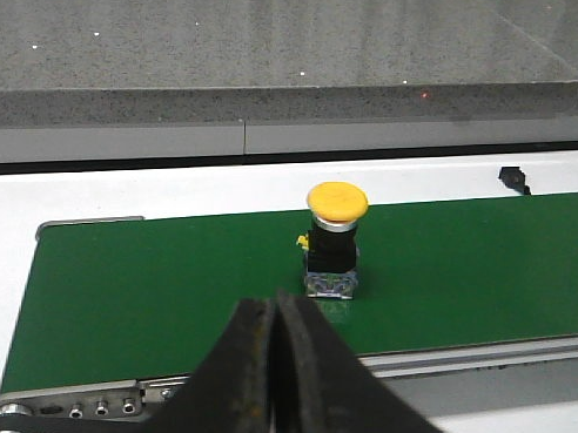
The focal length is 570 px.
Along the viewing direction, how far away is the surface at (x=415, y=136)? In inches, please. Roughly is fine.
26 in
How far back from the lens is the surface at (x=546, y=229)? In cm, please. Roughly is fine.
46 cm
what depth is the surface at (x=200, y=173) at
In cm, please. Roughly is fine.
63 cm
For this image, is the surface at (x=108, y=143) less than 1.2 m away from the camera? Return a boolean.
true
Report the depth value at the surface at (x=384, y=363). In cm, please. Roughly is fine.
36 cm
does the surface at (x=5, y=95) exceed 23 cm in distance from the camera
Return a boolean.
true
